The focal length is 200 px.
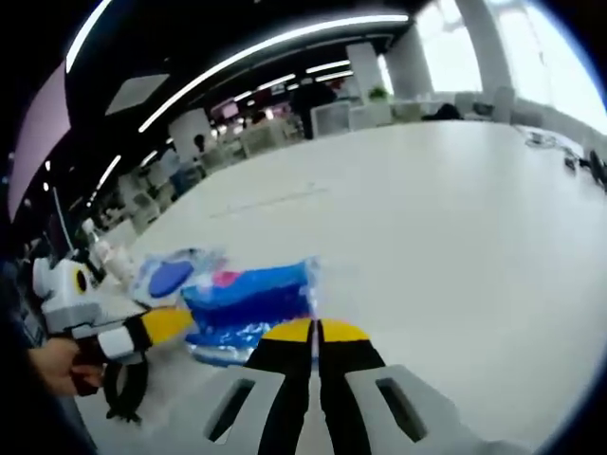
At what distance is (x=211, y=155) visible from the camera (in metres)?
2.53

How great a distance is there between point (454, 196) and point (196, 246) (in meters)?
0.43

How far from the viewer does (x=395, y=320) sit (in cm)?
13.0

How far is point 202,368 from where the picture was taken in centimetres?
13.0

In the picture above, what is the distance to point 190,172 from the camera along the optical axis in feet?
9.96

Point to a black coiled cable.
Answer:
(123, 389)

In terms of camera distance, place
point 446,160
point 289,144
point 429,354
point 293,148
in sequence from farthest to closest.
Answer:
point 289,144 → point 293,148 → point 446,160 → point 429,354

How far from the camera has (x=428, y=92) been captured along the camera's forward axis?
288.3cm

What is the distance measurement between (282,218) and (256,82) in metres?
5.21

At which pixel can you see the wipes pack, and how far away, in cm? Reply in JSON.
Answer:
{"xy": [171, 275], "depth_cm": 24.7}

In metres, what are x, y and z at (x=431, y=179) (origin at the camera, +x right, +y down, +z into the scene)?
(0.195, -0.085, 0.281)

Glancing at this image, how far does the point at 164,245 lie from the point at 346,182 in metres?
0.44

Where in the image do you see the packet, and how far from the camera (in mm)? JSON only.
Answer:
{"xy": [247, 299], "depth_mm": 147}

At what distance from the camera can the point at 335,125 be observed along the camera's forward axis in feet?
5.89

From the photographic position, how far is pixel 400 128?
0.67 meters

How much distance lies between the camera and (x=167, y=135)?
3.81 metres

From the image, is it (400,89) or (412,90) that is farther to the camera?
(400,89)

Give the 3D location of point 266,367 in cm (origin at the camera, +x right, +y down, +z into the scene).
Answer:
(-1.7, 5.1, 6.1)

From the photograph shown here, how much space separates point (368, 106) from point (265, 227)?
3185 mm

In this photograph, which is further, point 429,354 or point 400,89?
point 400,89
